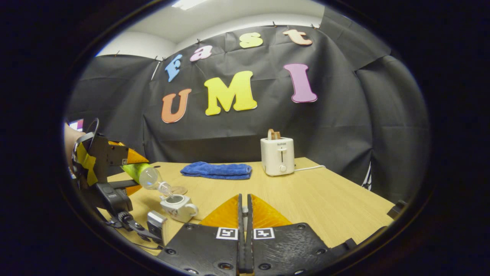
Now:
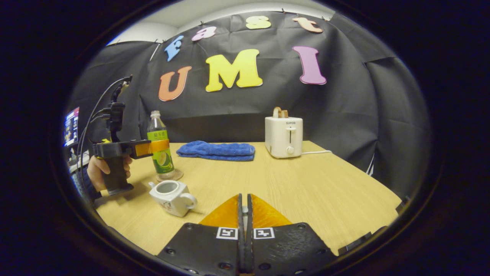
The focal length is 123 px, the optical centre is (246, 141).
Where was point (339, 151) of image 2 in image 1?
[335, 163]
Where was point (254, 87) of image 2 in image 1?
[250, 110]
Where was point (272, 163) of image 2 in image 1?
[266, 180]
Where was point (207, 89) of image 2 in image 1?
[207, 112]
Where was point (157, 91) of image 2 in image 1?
[160, 113]
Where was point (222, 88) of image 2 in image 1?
[220, 112]
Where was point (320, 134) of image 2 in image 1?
[315, 150]
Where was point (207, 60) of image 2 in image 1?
[205, 83]
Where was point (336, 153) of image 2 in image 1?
[330, 166]
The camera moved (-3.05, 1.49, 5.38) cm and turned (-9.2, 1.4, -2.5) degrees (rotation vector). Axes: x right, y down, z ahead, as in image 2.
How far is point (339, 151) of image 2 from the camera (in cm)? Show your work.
Match in image 1: (335, 163)
Lens distortion: too large to triangulate
Estimated depth: about 57.8 cm
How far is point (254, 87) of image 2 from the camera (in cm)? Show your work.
Match in image 1: (250, 110)
Lens distortion: too large to triangulate
Estimated depth: about 65.2 cm
